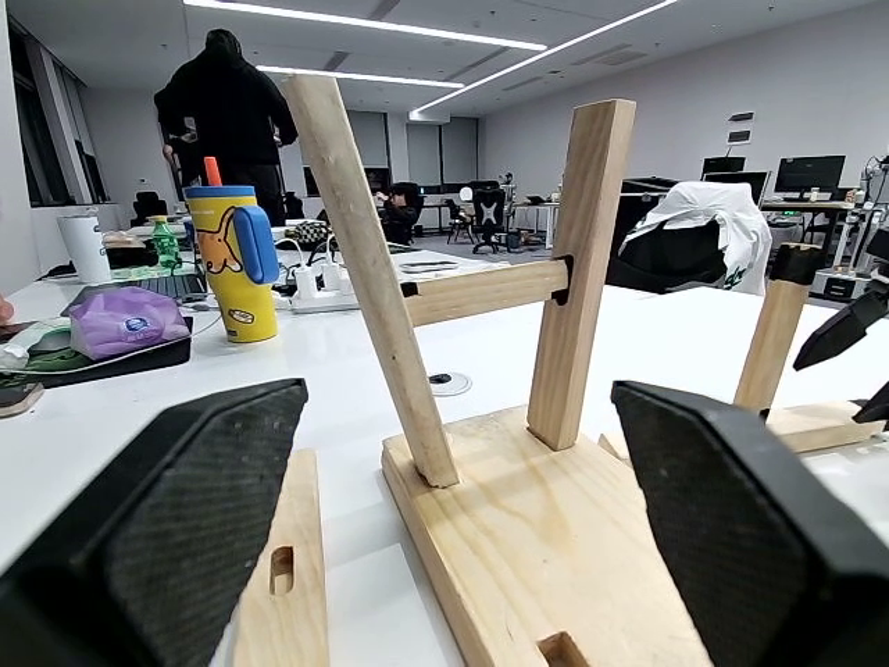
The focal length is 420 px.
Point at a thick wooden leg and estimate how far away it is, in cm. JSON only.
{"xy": [603, 125], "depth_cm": 22.8}
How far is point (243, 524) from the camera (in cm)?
7.3
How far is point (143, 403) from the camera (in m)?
0.441
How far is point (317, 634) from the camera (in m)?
0.174
